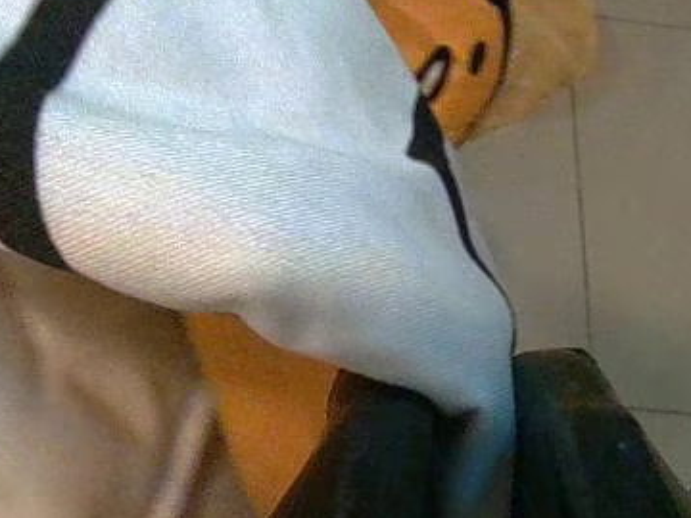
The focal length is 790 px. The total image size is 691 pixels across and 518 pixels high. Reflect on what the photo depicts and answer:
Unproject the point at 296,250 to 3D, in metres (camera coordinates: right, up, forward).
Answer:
(-0.004, 0.001, 0.070)

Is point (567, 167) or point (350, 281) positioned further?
point (567, 167)

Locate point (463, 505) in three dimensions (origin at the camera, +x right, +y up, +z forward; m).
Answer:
(0.013, -0.027, 0.084)

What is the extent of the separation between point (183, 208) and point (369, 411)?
2.5cm

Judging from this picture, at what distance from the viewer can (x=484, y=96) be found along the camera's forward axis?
307mm

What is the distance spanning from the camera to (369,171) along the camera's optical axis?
79mm

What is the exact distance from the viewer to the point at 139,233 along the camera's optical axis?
2.81 inches

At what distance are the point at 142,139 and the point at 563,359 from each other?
49 mm

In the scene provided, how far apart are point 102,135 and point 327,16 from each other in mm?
29

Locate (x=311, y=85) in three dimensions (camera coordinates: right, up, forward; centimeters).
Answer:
(-0.3, 1.8, 8.2)

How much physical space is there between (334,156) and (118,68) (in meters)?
0.022

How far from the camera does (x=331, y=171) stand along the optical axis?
7.6 centimetres

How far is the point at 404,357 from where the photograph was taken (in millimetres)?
75

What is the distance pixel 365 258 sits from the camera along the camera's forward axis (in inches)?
2.84

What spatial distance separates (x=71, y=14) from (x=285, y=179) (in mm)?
27

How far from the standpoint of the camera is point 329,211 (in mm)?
73

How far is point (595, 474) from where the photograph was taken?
0.215 ft

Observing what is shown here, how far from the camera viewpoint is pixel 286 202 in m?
0.071

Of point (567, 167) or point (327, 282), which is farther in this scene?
point (567, 167)

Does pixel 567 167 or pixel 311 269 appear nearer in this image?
pixel 311 269

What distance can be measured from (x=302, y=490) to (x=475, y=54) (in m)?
0.254
